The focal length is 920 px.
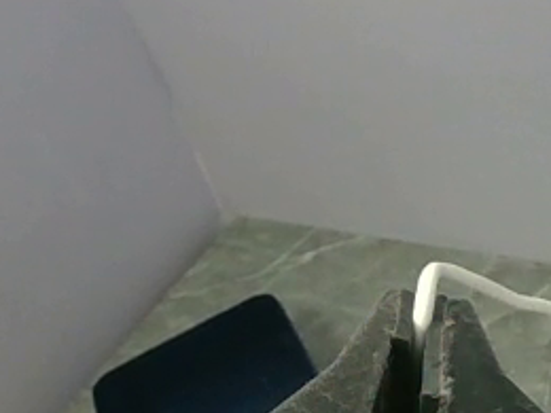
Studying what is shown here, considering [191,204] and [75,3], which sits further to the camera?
[191,204]

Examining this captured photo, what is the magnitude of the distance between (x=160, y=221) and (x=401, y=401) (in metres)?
0.965

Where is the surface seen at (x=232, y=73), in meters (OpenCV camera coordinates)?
(-0.039, -0.134, 0.953)

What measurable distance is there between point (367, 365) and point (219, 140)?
942 mm

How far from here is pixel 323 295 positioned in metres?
0.939

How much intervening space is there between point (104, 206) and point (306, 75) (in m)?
0.261

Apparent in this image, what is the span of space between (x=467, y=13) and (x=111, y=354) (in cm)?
53.8

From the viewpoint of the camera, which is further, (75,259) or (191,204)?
(191,204)

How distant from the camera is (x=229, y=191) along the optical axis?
1096 millimetres

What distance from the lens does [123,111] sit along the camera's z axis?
1.009 m

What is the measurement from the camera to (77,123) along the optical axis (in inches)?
37.96

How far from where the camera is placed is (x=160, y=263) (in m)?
1.066

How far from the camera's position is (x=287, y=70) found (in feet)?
2.968

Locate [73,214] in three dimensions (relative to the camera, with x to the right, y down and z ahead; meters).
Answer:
(-0.194, 0.008, 0.972)

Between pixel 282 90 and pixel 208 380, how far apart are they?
11.39 inches

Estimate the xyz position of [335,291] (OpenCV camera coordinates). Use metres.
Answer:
(0.064, 0.086, 0.939)

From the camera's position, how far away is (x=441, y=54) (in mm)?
772

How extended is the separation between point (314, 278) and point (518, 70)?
334mm

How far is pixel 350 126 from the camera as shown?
2.944 feet

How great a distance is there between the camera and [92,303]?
100.0cm

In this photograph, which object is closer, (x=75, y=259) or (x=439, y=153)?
(x=439, y=153)

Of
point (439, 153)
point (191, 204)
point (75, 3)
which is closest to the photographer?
point (439, 153)

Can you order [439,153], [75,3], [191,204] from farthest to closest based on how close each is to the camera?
1. [191,204]
2. [75,3]
3. [439,153]
